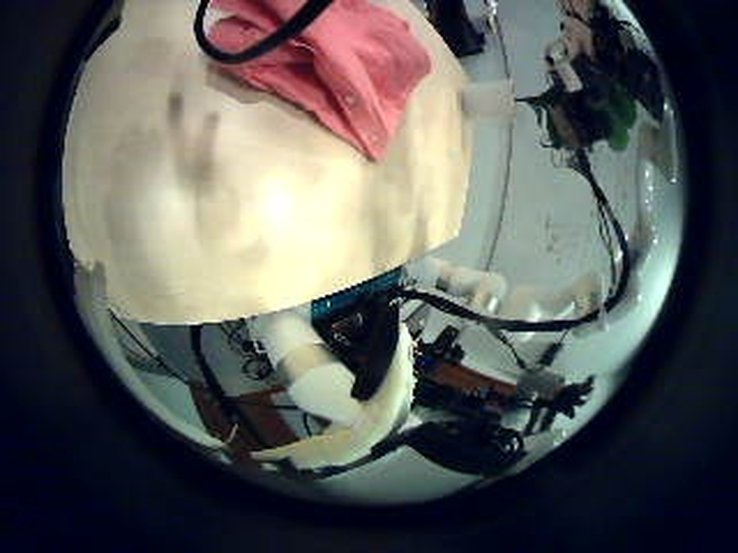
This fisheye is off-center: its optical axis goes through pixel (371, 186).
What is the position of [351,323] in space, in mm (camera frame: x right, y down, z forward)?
(-57, 390, 414)

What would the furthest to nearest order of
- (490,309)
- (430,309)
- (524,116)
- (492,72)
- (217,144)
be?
1. (430,309)
2. (492,72)
3. (524,116)
4. (490,309)
5. (217,144)

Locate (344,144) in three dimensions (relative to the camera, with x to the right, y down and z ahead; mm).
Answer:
(-44, -70, 281)

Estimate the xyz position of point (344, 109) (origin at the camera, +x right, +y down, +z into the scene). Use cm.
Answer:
(-3.4, -9.9, 21.2)

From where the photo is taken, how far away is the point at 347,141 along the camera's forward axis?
0.283 metres

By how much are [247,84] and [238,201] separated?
14.6 cm

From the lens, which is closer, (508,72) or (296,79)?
(296,79)

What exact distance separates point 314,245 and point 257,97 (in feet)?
0.752

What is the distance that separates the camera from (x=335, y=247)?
0.295m

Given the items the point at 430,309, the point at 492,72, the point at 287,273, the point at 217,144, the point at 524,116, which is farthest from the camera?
the point at 430,309

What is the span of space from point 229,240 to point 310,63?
249 millimetres

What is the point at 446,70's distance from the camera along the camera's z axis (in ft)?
1.676

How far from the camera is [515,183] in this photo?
36.99 inches

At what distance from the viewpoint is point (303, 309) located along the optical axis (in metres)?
0.291

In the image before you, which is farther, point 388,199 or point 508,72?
point 508,72

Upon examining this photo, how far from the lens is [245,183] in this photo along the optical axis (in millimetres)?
185

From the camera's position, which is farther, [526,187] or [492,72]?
[492,72]

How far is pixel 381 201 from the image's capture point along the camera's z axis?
1.189ft

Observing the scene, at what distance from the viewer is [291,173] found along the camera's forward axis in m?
0.227

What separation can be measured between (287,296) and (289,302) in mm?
17

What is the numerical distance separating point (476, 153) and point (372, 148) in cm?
113.4

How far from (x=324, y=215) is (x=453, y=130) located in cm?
54.4

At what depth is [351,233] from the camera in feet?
1.040
